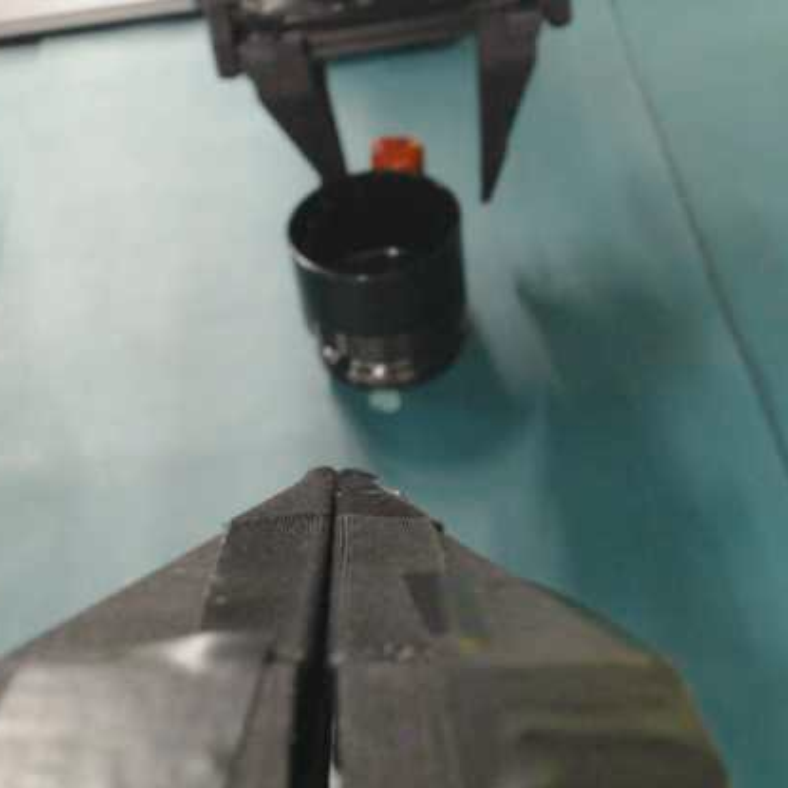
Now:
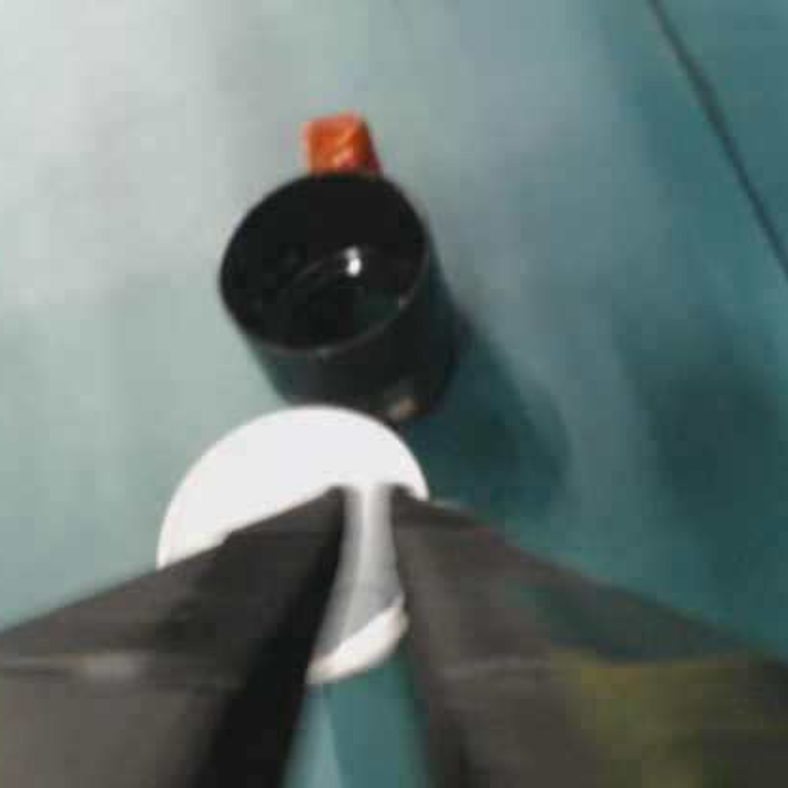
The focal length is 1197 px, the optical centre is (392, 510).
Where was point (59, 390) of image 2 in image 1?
[100, 536]
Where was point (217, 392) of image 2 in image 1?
hidden
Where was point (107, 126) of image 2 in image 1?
[196, 309]
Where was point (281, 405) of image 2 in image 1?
hidden
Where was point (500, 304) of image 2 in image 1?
[545, 528]
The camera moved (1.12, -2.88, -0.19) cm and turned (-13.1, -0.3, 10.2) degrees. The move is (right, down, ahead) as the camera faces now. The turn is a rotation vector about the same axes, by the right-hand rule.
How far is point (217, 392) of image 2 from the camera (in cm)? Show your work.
Same point in image 1: hidden, so can't triangulate
Estimated depth ≈ 44.8 cm
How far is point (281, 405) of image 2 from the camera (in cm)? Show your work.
Same point in image 1: hidden, so can't triangulate
Estimated depth ≈ 44.0 cm
